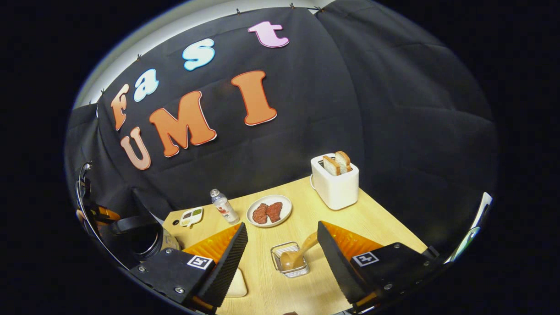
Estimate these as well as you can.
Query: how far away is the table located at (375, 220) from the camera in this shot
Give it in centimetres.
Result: 36.9 cm
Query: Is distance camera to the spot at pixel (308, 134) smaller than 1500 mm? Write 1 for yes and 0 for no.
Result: 1
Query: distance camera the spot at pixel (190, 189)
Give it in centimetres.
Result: 77.2 cm
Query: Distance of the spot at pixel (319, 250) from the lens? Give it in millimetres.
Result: 342 mm
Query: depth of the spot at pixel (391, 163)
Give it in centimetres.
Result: 62.1 cm
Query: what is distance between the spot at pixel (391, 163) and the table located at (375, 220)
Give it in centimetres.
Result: 42.7 cm
